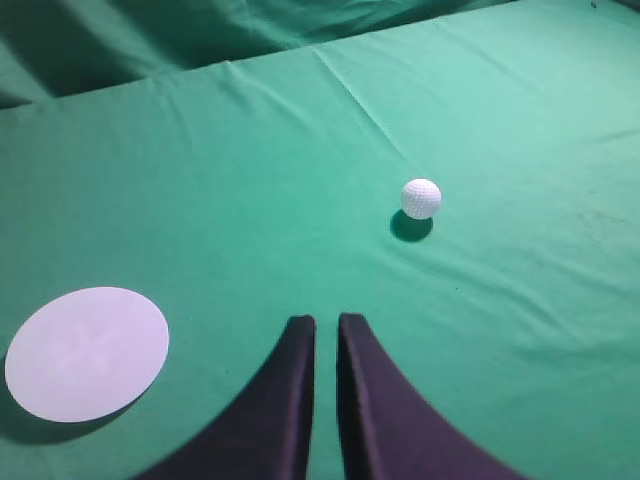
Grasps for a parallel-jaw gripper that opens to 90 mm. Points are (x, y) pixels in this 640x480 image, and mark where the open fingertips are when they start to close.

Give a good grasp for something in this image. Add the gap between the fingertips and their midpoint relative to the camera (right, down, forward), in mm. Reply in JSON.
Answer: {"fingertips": [[389, 204], [449, 215]], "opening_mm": 59, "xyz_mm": [98, -13, 488]}

